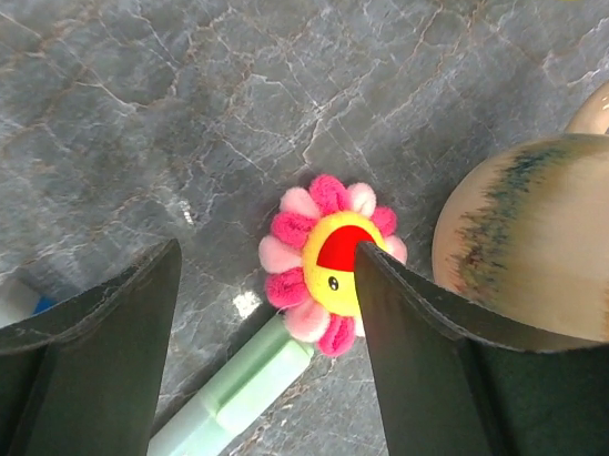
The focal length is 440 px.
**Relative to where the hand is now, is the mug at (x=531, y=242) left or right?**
right

